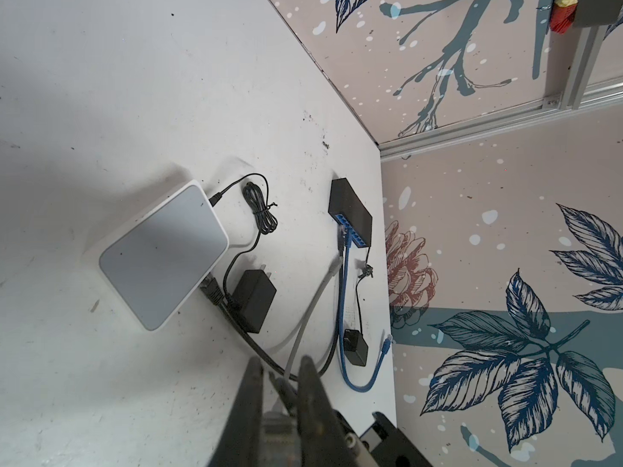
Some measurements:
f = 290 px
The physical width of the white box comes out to 64 mm.
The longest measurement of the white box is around 96 mm.
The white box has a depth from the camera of 217 mm.
